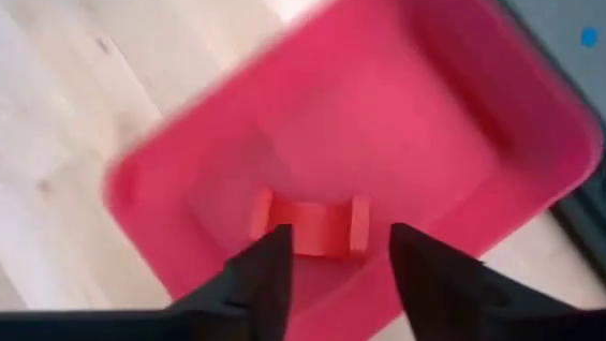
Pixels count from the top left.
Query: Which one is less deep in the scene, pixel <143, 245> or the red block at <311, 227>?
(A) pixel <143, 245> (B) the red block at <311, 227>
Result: (A)
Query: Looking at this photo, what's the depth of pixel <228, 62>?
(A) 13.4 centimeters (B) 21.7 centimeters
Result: (B)
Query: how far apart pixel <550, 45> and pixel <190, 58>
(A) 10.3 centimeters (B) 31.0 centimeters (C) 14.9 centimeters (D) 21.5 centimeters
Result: (D)
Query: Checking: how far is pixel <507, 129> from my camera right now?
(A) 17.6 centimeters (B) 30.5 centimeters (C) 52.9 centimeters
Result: (A)
